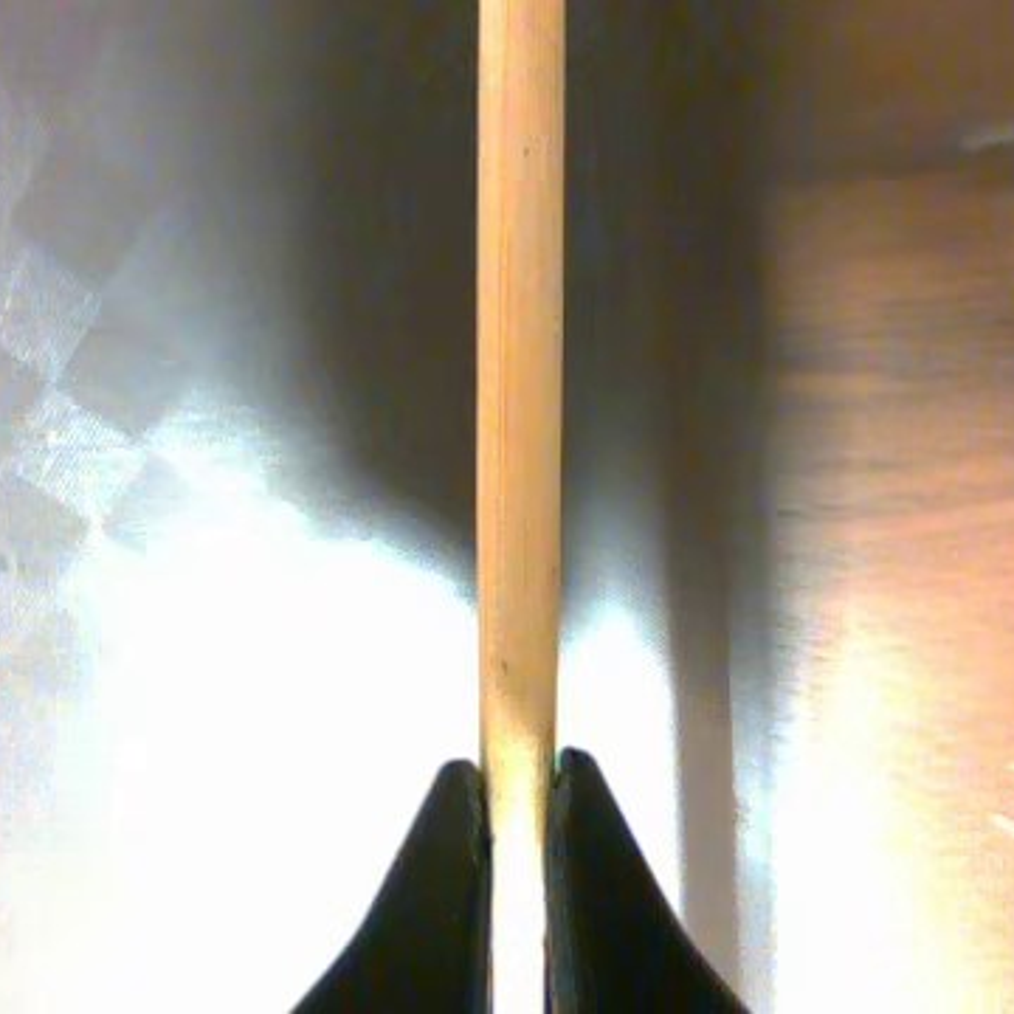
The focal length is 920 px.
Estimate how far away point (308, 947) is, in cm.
14.2
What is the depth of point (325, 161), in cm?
10.0
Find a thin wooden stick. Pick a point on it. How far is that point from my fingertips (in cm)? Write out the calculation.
Where the fingertips would meet: at (496, 838), depth ≈ 9.5 cm
Thin wooden stick: at (528, 449), depth ≈ 11.1 cm
Forward = object depth - fingertip depth = 11.1 - 9.5 = 1.6 cm
Right of the fingertips ≈ 0.4 cm
Down from the fingertips ≈ -4.1 cm
Straight-line distance = sqrt(forward^2 + right^2 + down^2) = sqrt(1.6^2 + 0.4^2 + (-4.1)^2) = 4.4 cm
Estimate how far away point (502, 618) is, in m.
0.112
